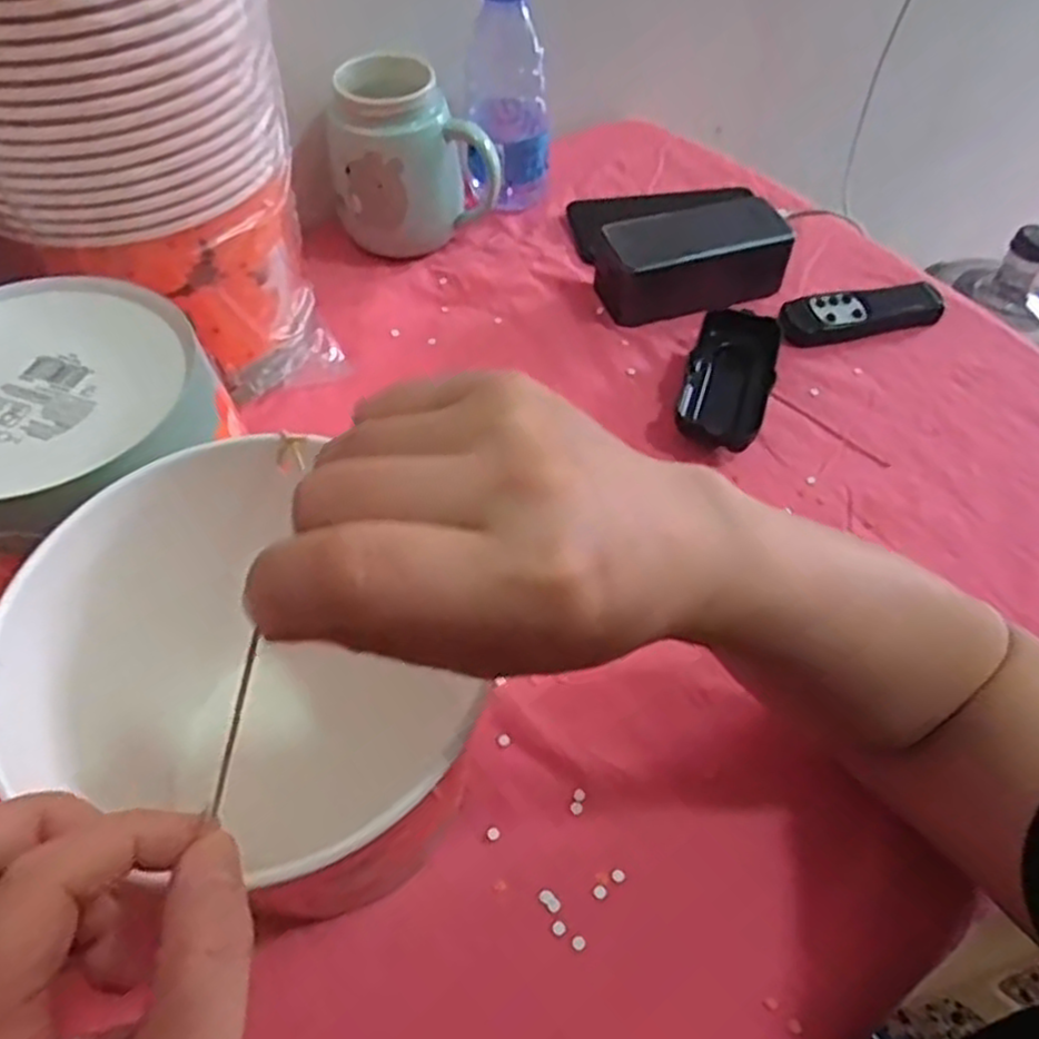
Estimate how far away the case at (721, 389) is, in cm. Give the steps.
Edges: (745, 310), (711, 448)
Physical span across the view: about 9.0 cm
Span in the image = sqrt((745 - 711)^2 + (448 - 310)^2) = 142 px
Focal length: about 820 px
Distance = focal length * physical span / span in the image = 820 * 9.0 / 142 = 52.0 cm
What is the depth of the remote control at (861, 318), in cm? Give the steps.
Edges: (778, 323), (943, 300)
Physical span across the view: about 11.6 cm
Span in the image = sqrt((943 - 778)^2 + (323 - 300)^2) = 167 px
Distance = focal length * physical span / span in the image = 820 * 11.6 / 167 = 57.0 cm
